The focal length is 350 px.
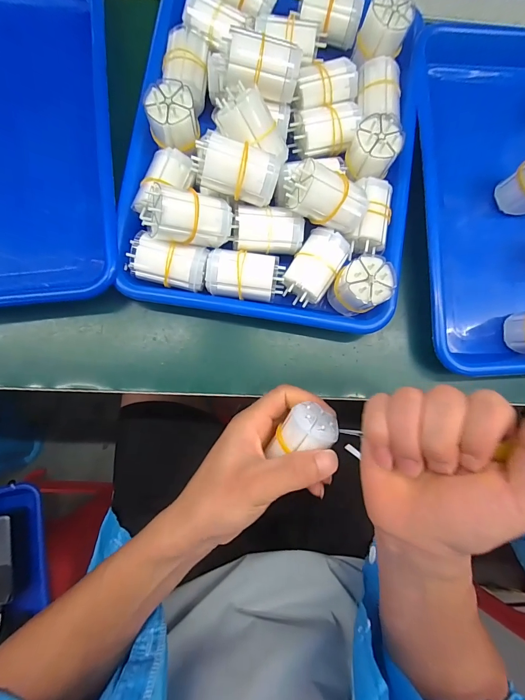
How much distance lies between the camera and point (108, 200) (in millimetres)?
290

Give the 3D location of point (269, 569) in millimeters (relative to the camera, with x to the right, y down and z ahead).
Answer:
(8, 251, 396)

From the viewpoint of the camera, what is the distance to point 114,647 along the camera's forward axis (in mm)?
276

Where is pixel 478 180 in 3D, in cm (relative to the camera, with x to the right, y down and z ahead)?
(21.5, -16.8, 34.5)

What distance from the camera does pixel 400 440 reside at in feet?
0.69

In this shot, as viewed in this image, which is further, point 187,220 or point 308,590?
point 308,590

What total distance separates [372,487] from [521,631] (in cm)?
80.0

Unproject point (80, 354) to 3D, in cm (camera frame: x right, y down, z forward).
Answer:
(-16.1, 0.4, 30.5)

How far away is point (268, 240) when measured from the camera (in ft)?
0.94

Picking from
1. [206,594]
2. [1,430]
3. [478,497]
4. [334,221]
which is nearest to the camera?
[478,497]

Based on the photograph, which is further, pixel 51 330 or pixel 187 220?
pixel 51 330

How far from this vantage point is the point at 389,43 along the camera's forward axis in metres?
0.31

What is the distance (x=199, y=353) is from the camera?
1.034 feet

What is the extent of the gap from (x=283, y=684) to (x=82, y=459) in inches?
39.56

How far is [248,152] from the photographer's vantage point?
25.0 cm

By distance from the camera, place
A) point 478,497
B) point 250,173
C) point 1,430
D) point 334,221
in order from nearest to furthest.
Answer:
point 478,497 < point 250,173 < point 334,221 < point 1,430

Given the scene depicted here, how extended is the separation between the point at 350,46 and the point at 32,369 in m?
0.43

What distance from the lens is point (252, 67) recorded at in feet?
0.88

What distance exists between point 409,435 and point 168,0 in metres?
0.42

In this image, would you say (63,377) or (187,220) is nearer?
(187,220)

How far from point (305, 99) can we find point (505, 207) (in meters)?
0.22

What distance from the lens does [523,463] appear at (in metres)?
0.19

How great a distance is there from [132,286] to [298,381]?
0.551ft
